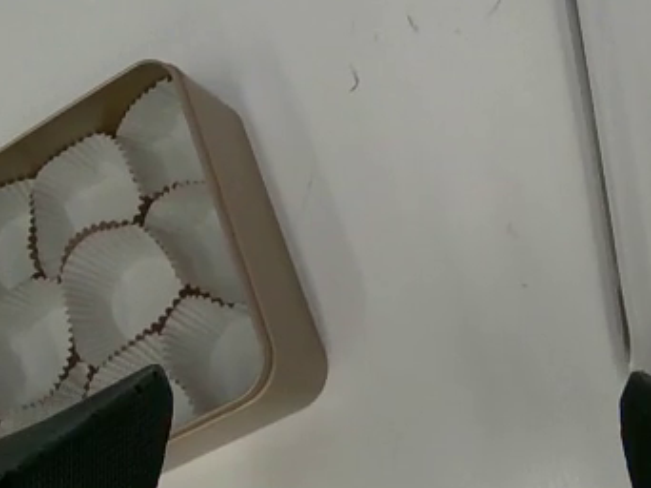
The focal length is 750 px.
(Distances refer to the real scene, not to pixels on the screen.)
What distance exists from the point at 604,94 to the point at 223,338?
0.727ft

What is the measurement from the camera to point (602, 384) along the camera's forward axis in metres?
0.313

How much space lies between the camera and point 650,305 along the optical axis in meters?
0.312

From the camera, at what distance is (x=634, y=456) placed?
0.135m

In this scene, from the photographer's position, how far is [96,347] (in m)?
0.405

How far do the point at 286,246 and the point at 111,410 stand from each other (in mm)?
269

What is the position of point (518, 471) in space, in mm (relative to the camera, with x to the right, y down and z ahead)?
(86, 101, 319)

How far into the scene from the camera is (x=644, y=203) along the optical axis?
0.324 metres

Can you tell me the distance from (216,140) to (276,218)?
52 mm

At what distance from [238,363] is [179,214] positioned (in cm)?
8.5

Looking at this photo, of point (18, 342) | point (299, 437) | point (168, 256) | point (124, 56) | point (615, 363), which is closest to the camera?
point (615, 363)

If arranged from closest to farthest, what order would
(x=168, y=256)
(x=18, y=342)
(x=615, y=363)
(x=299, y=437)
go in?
(x=615, y=363) < (x=299, y=437) < (x=168, y=256) < (x=18, y=342)

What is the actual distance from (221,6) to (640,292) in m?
0.290

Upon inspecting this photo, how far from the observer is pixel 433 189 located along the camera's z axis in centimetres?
37.0

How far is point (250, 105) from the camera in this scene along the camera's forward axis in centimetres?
42.9

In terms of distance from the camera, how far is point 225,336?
385 millimetres

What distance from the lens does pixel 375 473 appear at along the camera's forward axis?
1.137 ft

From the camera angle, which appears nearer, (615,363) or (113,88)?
(615,363)

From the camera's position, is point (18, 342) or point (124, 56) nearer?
point (18, 342)

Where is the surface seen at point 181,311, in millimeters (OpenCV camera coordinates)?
(-72, 35, 386)

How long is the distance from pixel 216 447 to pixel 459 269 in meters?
0.151

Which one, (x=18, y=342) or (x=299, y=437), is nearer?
(x=299, y=437)

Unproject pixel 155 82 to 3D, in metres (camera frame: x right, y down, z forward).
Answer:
(-0.087, -0.083, 0.406)
